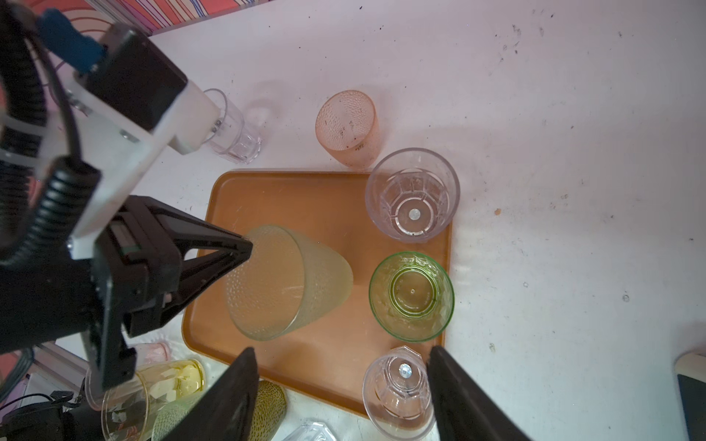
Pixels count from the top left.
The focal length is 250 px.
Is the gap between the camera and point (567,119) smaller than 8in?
no
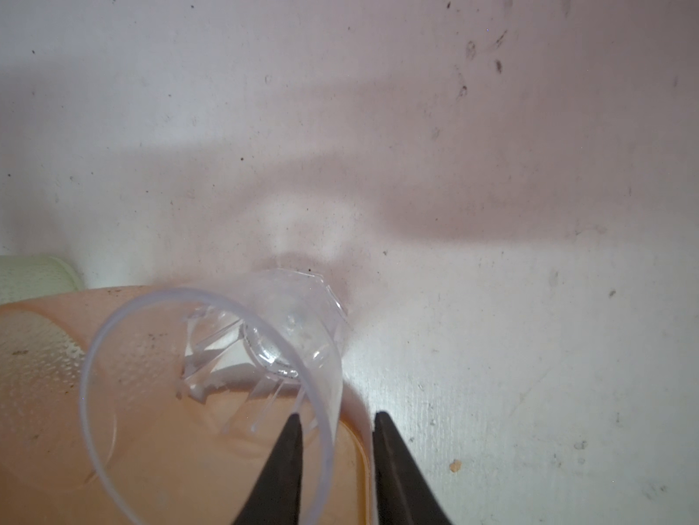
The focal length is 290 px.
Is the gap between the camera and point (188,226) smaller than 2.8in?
no
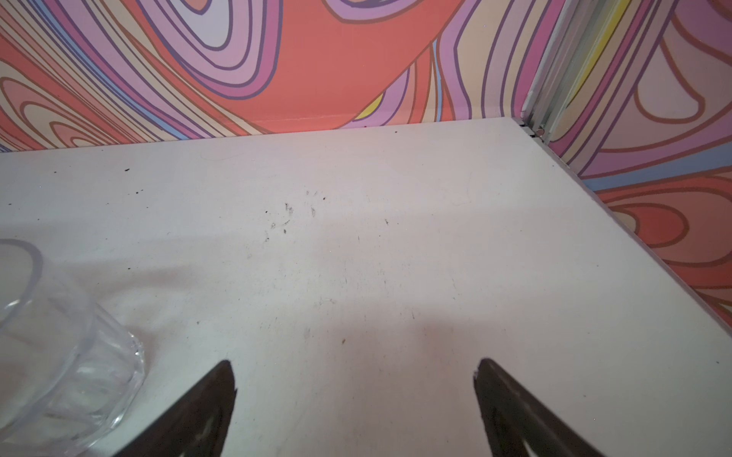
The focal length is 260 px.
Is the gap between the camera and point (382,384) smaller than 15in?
yes
